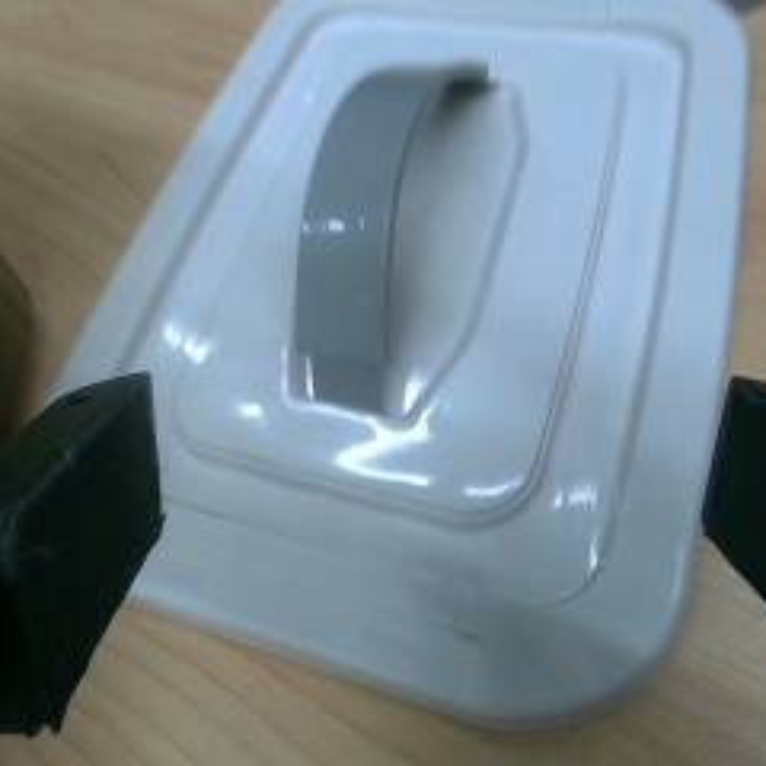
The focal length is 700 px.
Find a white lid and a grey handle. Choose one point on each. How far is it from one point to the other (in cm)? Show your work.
White lid: at (582, 368), depth ≈ 17.6 cm
Grey handle: at (375, 240), depth ≈ 16.2 cm
Offset across the image ≈ 6.0 cm
Depth offset = 17.6 − 16.2 = 1.4 cm
Straight-line distance = √(offset across the image² + depth offset²) = √(6.0² + 1.4²) = 6.2 cm
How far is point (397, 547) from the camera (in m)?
0.166
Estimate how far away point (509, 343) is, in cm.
18.1
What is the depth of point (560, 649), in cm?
15.3
